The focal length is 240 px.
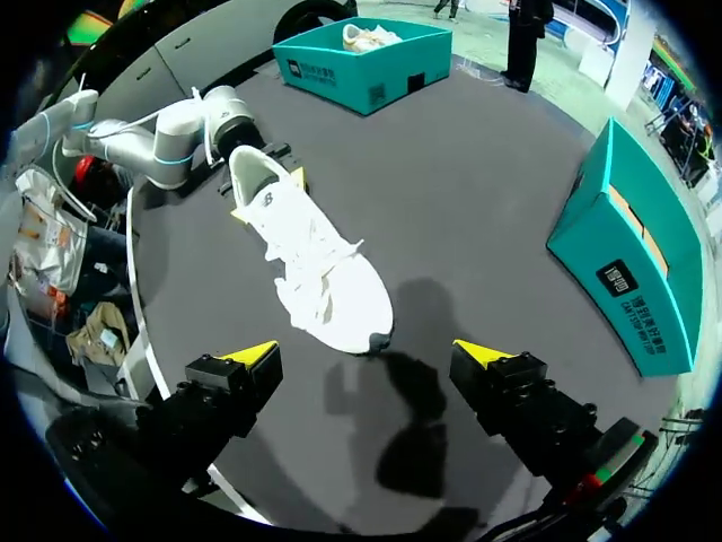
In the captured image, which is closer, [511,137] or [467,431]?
[467,431]

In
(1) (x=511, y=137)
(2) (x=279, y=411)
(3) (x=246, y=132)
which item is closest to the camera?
(2) (x=279, y=411)

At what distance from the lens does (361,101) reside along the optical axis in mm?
386

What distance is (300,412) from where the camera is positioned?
245 millimetres

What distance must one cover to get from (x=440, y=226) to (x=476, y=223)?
0.053m

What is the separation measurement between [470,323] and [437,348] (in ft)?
0.165

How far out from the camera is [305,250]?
0.227m

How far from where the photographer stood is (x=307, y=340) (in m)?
0.277

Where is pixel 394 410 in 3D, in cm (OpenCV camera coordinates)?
(3.2, 17.3, 23.5)

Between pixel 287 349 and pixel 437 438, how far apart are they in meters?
0.216

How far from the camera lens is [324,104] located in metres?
0.455

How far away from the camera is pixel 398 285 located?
28.8cm

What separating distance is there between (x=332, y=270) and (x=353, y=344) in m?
0.075

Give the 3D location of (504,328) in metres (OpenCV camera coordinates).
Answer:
(0.170, 0.083, 0.249)

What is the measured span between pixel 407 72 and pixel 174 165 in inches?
20.11

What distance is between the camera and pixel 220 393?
62mm

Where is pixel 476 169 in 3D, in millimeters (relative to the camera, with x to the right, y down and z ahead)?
(177, -144, 335)

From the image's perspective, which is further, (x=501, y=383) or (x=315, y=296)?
(x=315, y=296)

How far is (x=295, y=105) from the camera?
474mm

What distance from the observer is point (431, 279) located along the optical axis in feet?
0.934

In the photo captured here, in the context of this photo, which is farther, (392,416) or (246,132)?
(246,132)

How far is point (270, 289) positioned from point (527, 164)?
468 millimetres

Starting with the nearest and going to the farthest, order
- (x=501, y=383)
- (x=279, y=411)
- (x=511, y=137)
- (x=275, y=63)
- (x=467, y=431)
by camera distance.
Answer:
(x=501, y=383) → (x=467, y=431) → (x=279, y=411) → (x=511, y=137) → (x=275, y=63)
